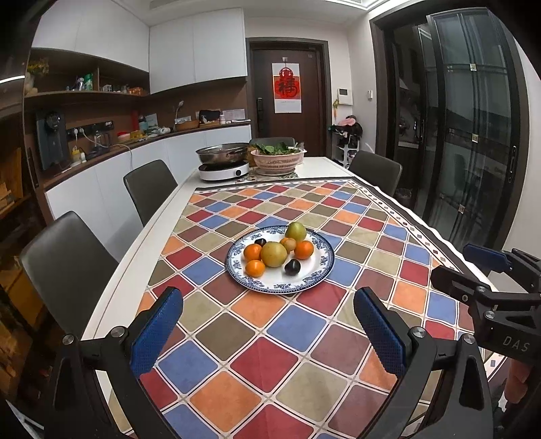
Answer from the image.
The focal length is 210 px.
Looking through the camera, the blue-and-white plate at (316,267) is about 15.2 in away.
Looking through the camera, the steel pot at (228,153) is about 33.4 in away.
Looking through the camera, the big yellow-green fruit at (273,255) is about 15.0 in away.
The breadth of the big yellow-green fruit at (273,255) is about 1.9 in.
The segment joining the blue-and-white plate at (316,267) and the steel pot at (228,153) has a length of 26.3 in.
